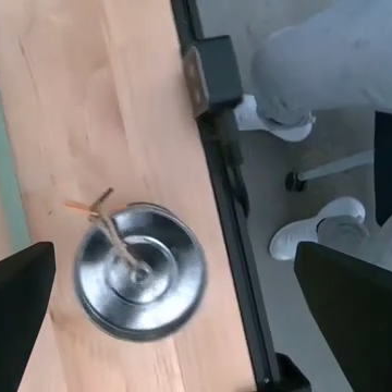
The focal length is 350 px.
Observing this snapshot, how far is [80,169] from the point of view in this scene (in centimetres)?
27.2

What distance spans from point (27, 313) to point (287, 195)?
1.083 meters

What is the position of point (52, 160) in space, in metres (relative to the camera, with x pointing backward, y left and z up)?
(-0.268, 0.114, 0.028)

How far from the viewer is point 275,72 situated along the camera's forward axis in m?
0.674

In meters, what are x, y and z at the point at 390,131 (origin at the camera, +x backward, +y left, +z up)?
(-0.659, -0.332, 0.112)

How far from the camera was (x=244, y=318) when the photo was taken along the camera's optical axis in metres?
0.291

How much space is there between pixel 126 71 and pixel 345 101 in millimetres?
469

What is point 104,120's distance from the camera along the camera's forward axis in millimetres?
274

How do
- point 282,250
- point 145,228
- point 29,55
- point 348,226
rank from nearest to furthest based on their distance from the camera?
point 145,228 → point 29,55 → point 348,226 → point 282,250

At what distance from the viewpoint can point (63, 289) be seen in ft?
0.887

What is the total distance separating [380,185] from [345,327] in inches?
25.71

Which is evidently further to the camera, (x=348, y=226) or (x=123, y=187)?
(x=348, y=226)

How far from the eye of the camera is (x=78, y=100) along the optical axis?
0.889 feet

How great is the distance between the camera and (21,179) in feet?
0.868

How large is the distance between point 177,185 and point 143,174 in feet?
0.096

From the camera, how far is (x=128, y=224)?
0.634 feet

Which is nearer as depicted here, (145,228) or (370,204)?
(145,228)
